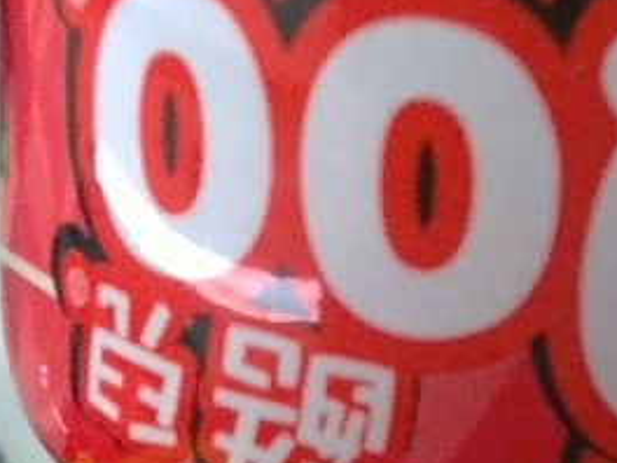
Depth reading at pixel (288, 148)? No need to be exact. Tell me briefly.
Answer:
Pixel (288, 148) sits about 0.05 meters away.
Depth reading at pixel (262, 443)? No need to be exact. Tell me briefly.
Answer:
Pixel (262, 443) sits about 0.06 meters away.
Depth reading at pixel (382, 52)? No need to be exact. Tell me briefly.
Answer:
Pixel (382, 52) sits about 0.05 meters away.
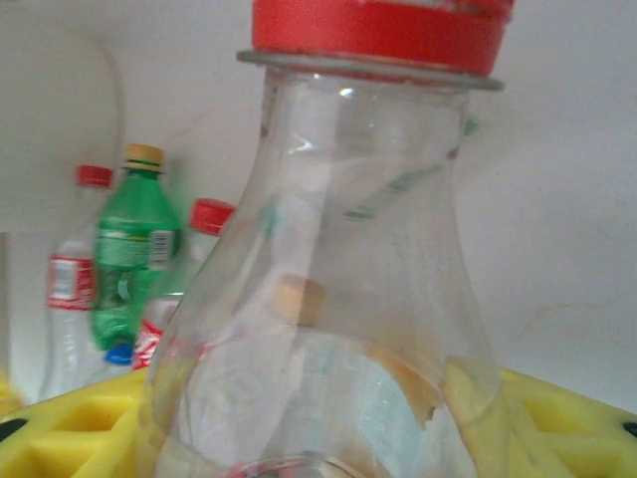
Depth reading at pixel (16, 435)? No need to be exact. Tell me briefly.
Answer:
Pixel (16, 435) sits about 0.06 meters away.
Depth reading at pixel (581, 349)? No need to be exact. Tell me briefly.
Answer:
Pixel (581, 349) sits about 0.17 meters away.
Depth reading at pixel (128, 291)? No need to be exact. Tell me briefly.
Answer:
Pixel (128, 291) sits about 0.30 meters away.
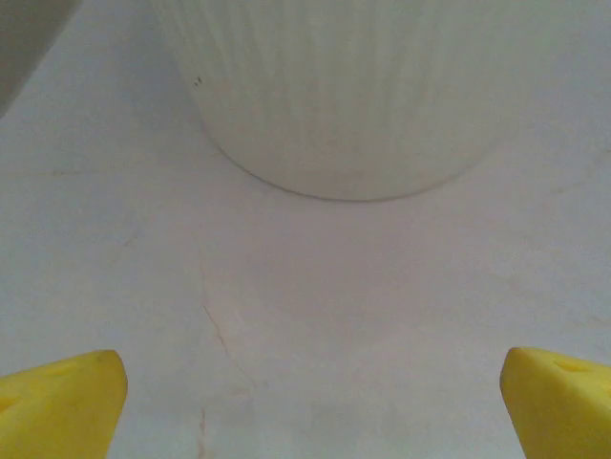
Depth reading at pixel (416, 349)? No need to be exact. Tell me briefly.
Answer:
Pixel (416, 349) sits about 0.18 meters away.
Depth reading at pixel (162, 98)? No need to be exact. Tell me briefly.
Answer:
Pixel (162, 98) sits about 0.26 meters away.
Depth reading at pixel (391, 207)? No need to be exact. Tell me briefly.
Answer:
Pixel (391, 207) sits about 0.21 meters away.
